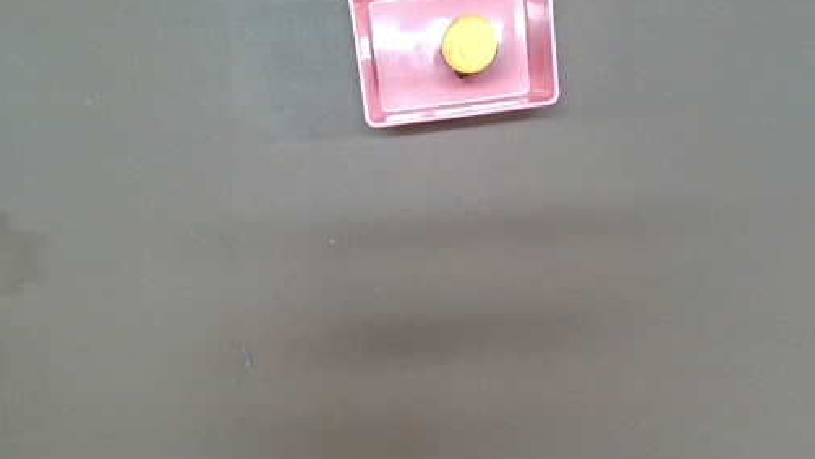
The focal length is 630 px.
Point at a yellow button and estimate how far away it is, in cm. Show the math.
Location: (470, 39)
Opposite edges: (469, 15), (469, 73)
Apparent span = 73 − 15 = 58 px
Actual span ≈ 3.9 cm
Depth = focal length × actual span / apparent span = 630 × 3.9 / 58 = 42.4 cm
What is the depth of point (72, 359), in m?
0.59
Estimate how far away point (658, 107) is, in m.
0.53
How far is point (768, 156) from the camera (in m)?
0.53
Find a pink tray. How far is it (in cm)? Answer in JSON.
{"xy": [405, 4], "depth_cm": 50.6}
